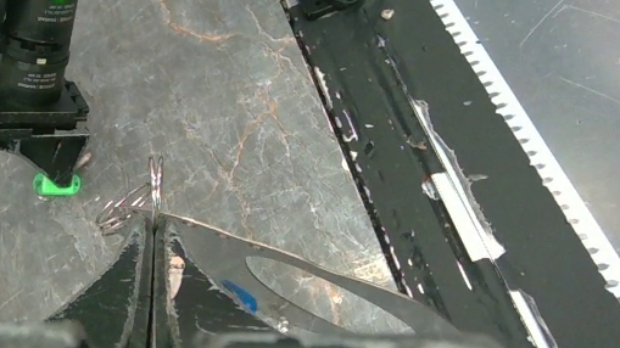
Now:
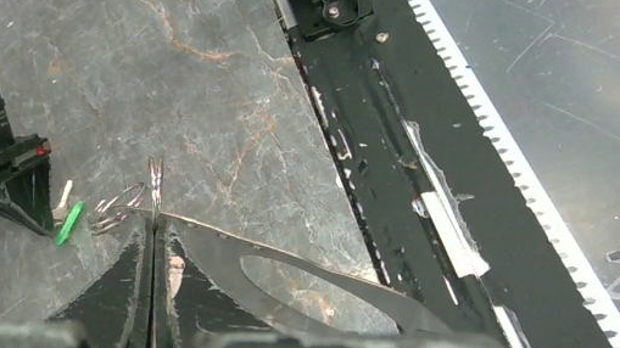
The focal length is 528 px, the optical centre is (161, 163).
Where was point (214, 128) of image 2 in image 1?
[214, 112]
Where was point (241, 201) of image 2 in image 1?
[243, 186]
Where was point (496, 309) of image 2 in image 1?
[512, 294]
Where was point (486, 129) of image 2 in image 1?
[499, 106]
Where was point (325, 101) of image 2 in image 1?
[329, 81]
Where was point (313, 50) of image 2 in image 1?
[315, 29]
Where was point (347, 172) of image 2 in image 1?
[353, 154]
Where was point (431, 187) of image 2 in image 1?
[442, 168]
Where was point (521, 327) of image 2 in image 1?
[540, 312]
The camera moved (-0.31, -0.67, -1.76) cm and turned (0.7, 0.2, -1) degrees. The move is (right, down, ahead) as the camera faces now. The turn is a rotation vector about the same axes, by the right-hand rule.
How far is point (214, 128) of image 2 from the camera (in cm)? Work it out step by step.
In image 1: (214, 112)
Lens distortion: small
With the camera's turn undone = (214, 112) rotated by (-0.7, -0.2, 1) degrees = (213, 119)
Disparity in y = 119 - 128 = -9 px, too small to triangulate
Depth by eye ≈ 51.5 cm
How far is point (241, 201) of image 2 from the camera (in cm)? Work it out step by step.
In image 1: (243, 186)
Lens distortion: small
With the camera's turn undone = (243, 186) rotated by (-0.7, -0.2, 1) degrees = (241, 194)
Disparity in y = 194 - 201 = -7 px, too small to triangulate
Depth by eye ≈ 47.1 cm
